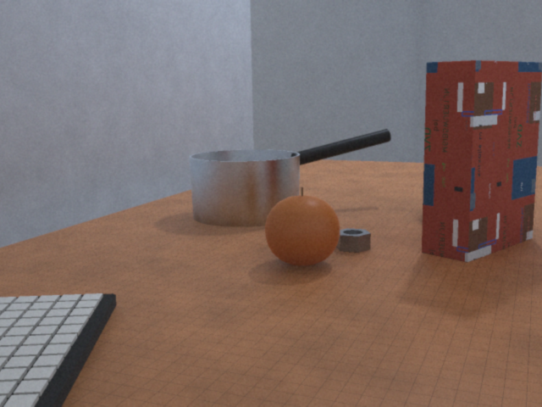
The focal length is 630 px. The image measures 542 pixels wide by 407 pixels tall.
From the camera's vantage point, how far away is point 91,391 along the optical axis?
423 millimetres

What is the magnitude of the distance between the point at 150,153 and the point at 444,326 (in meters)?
0.922

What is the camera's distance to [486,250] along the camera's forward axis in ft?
2.396

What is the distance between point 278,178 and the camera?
0.910 m

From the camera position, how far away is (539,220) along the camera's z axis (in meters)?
0.916

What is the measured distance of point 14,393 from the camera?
1.271 feet

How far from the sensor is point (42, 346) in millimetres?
456

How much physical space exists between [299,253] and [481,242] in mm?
217

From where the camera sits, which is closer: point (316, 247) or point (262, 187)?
point (316, 247)

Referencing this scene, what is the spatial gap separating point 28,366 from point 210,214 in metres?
0.510

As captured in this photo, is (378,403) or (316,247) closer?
(378,403)

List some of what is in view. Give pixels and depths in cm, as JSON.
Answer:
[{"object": "box", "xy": [479, 156], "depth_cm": 69.4}, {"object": "nut", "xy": [354, 240], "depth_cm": 75.5}, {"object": "pot", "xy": [257, 181], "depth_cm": 89.6}]

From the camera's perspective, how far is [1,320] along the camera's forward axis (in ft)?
1.669

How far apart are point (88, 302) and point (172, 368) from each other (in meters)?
0.132

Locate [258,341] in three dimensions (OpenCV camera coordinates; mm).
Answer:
(-10, 109, 499)

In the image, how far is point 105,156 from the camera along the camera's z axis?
1.192m

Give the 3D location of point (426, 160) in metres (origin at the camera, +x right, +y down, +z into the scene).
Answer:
(0.180, -0.050, 0.727)
